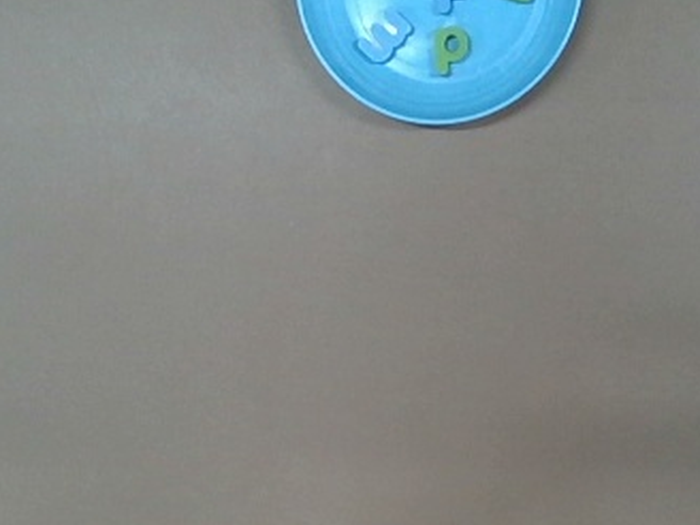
point column 88, row 233 depth estimate	65.7 centimetres
depth to point column 333, row 299	63.8 centimetres
point column 180, row 351 depth from viewpoint	65.7 centimetres
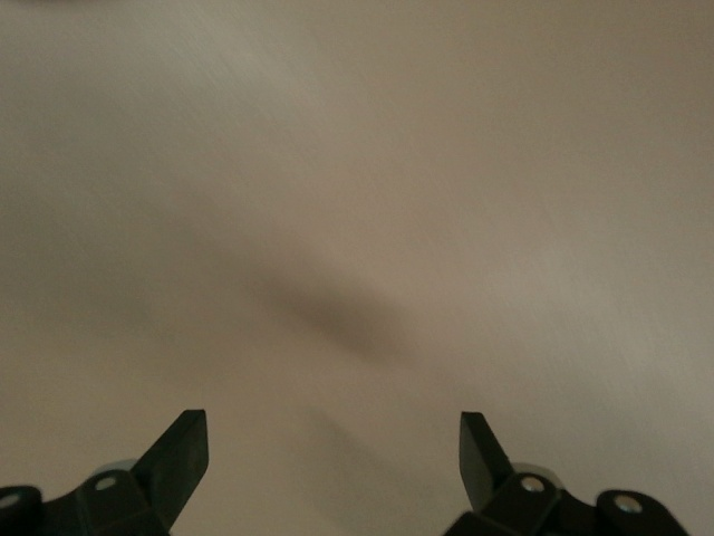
point column 639, row 259 depth estimate	20.4 centimetres
depth to point column 575, row 354	21.2 centimetres
point column 195, row 276 depth from viewpoint	21.2 centimetres
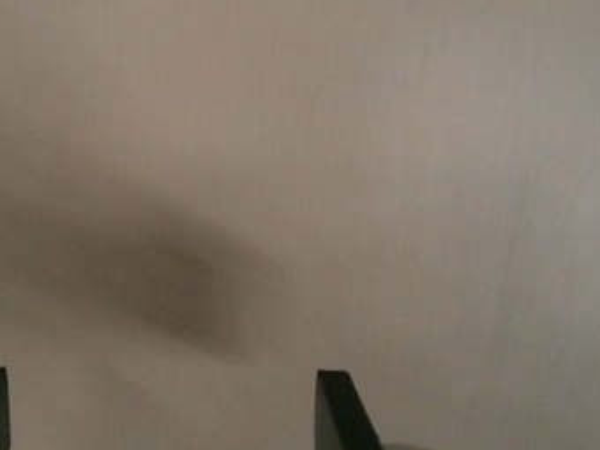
point column 482, row 202 depth estimate	18.9 centimetres
depth to point column 216, row 353	19.0 centimetres
point column 135, row 207 depth from viewpoint	17.5 centimetres
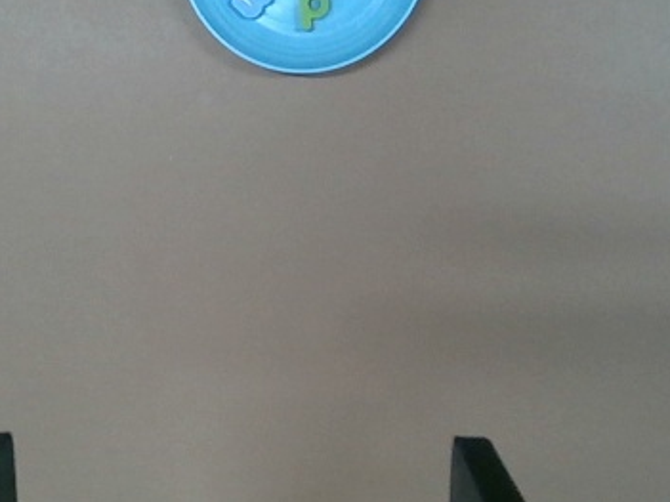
point column 63, row 325 depth estimate	64.4 centimetres
depth to point column 283, row 84	61.0 centimetres
point column 247, row 52 depth from viewpoint	58.6 centimetres
